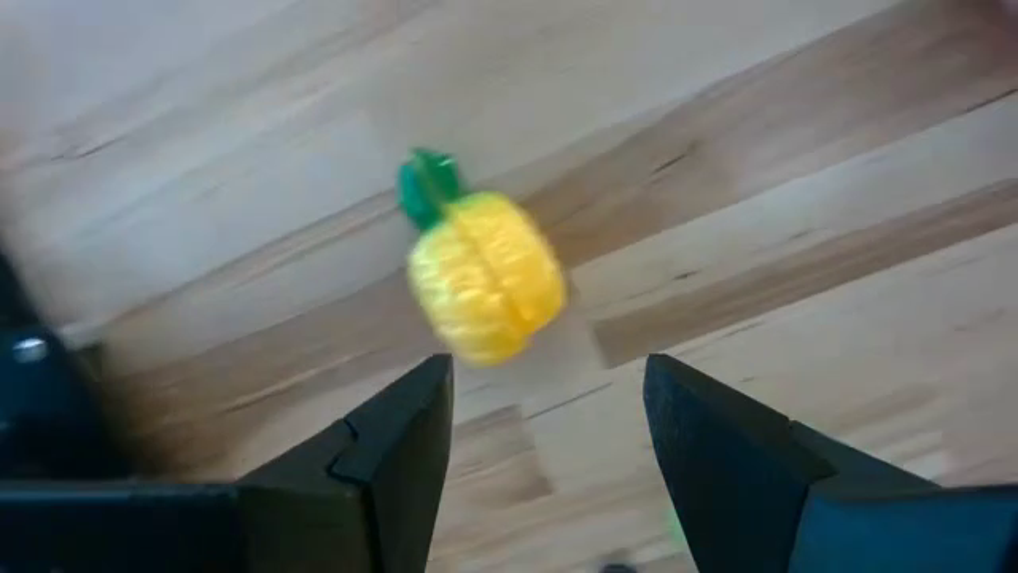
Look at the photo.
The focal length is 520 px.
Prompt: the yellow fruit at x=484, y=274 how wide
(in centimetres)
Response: about 4.6 centimetres

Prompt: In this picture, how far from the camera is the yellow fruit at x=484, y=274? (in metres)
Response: about 0.164 metres

